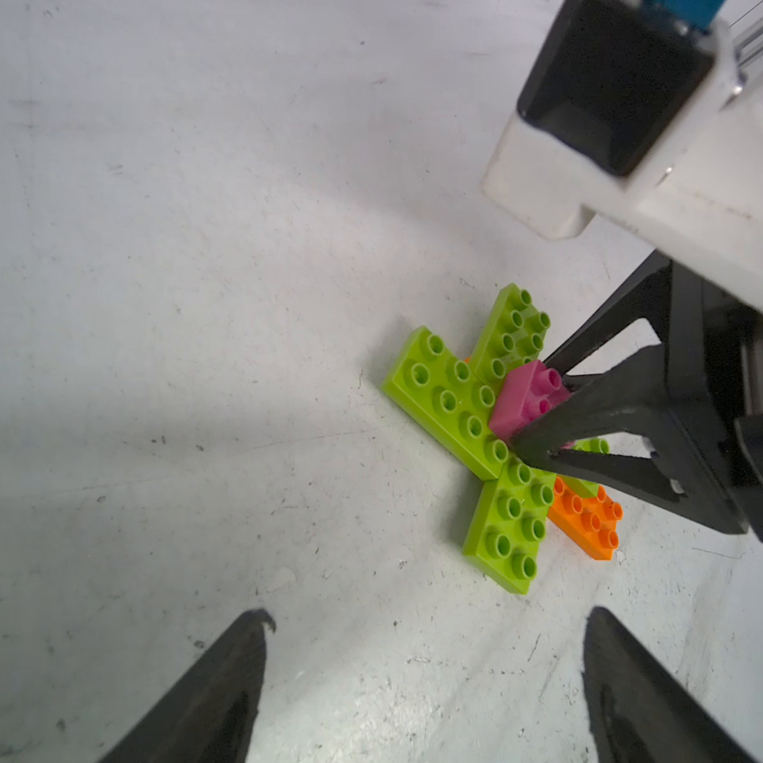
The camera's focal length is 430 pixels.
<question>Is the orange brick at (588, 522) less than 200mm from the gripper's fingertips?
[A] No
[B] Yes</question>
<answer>[B]</answer>
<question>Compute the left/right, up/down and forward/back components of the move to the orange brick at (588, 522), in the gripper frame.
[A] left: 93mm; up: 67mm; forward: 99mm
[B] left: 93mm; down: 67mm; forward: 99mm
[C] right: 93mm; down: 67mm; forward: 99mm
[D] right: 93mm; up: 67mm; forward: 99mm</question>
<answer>[C]</answer>
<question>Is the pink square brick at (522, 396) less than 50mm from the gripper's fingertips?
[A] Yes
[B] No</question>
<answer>[B]</answer>
